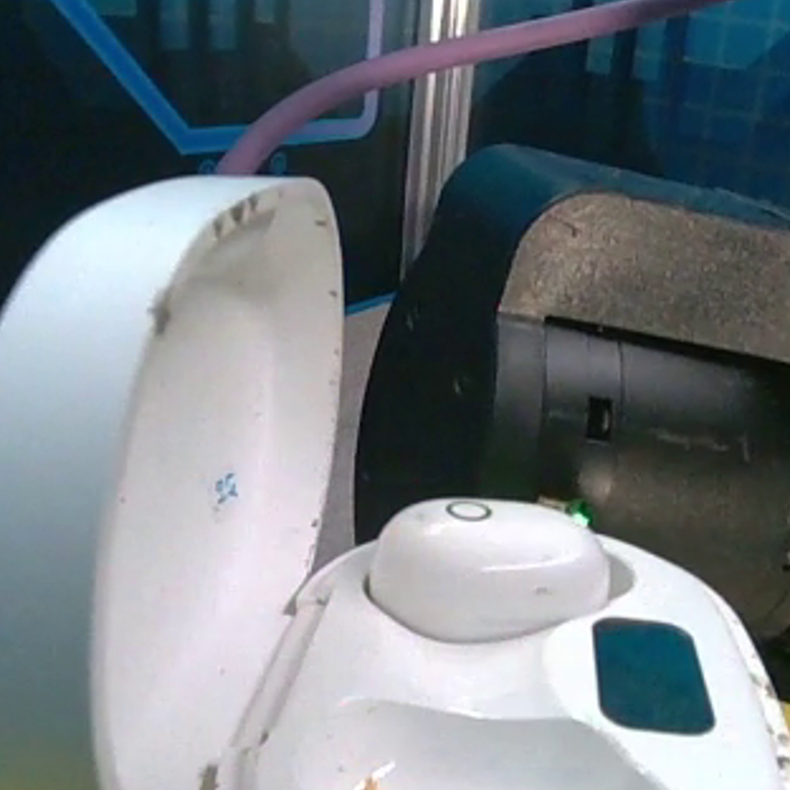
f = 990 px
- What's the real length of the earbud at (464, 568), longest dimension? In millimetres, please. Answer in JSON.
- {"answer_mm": 20}
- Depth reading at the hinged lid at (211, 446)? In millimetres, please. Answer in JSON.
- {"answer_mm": 78}
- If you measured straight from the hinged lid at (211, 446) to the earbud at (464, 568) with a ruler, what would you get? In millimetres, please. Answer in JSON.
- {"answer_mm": 22}
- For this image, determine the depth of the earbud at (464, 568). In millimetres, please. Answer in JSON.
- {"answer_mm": 79}
